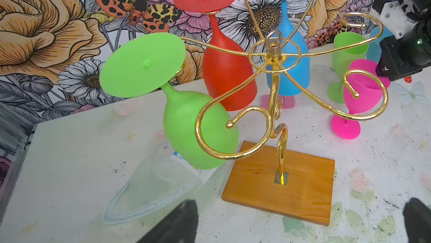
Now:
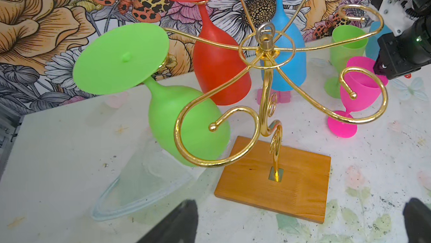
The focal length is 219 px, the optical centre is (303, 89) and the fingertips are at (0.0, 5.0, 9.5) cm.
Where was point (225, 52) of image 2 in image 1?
[234, 59]
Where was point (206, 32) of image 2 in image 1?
[216, 40]
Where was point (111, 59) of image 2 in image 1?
[133, 65]
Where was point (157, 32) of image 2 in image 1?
[175, 40]
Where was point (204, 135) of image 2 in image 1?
[221, 132]
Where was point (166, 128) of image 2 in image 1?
[181, 130]
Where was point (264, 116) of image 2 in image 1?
[272, 119]
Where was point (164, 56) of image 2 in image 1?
[181, 62]
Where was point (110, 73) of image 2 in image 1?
[132, 78]
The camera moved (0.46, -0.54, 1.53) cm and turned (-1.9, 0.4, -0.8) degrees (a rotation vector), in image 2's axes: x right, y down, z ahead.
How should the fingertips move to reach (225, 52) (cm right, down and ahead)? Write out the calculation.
Match in image 1: (234, 59)
Lens distortion: small
Without the rotation = (234, 59) rotated by (1.9, -0.4, 0.8) degrees = (232, 51)
Disparity in x = 232 − 225 = 7 px, too small to triangulate
Depth ≈ 31.3 cm
Right of the camera ≈ -11.0 cm
Down from the camera ≈ -4.8 cm
Offset = (right, down, depth) − fingertips = (-11.0, -4.8, 31.3) − (0.0, 5.0, 9.5) = (-11.0, -9.8, 21.8) cm
Would closing now pinch that exact spot? no
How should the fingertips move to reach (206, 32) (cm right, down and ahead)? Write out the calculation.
Match in image 1: (216, 40)
Lens distortion: small
Without the rotation = (216, 40) rotated by (1.9, -0.4, 0.8) degrees = (214, 31)
Disparity in x = 214 − 206 = 8 px, too small to triangulate
Depth ≈ 29.6 cm
Right of the camera ≈ -13.0 cm
Down from the camera ≈ -7.2 cm
Offset = (right, down, depth) − fingertips = (-13.0, -7.2, 29.6) − (0.0, 5.0, 9.5) = (-13.0, -12.2, 20.1) cm
Would closing now pinch that exact spot? no
